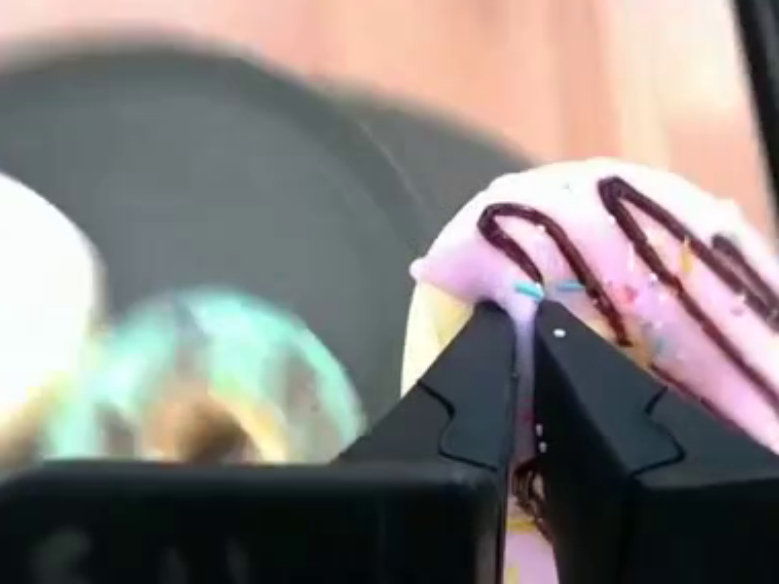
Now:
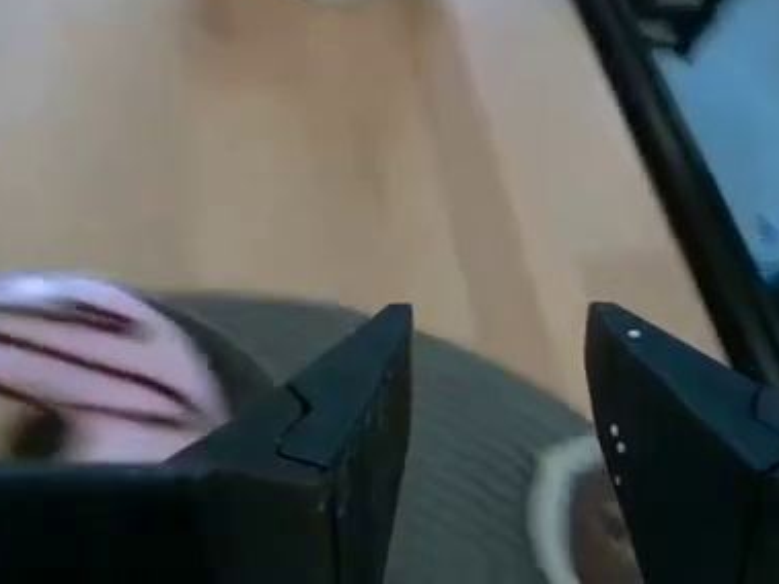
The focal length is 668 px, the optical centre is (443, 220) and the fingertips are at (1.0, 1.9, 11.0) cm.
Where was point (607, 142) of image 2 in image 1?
[711, 22]
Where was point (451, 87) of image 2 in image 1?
out of view
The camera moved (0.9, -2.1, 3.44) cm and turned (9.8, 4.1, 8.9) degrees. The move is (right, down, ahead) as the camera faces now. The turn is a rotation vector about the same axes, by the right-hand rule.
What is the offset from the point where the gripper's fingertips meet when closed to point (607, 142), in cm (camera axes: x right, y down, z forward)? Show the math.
Match in image 1: (711, 22)
Lens distortion: too large to triangulate
Depth by eye ≈ 29.4 cm
Right of the camera = (x - centre x) · depth / focal length = (607 - 443) · 29.4 / 668 = 7.2 cm
Down from the camera = (y - centre y) · depth / focal length = (142 - 220) · 29.4 / 668 = -3.4 cm
Offset = (right, down, depth) - fingertips = (7.2, -3.4, 29.4) - (1.0, 1.9, 11.0) = (6.2, -5.3, 18.4) cm
Between the fingers? no
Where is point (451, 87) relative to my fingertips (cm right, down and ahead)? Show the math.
Match in image 1: out of view, so can't triangulate
Depth by eye ≈ 29.3 cm
Right of the camera = (x - centre x) · depth / focal length = (451 - 443) · 29.3 / 668 = 0.4 cm
Down from the camera = (y - centre y) · depth / focal length = (87 - 220) · 29.3 / 668 = -5.8 cm
Offset = (right, down, depth) - fingertips = (0.4, -5.8, 29.3) - (1.0, 1.9, 11.0) = (-0.6, -7.7, 18.3) cm
Between the fingers? no
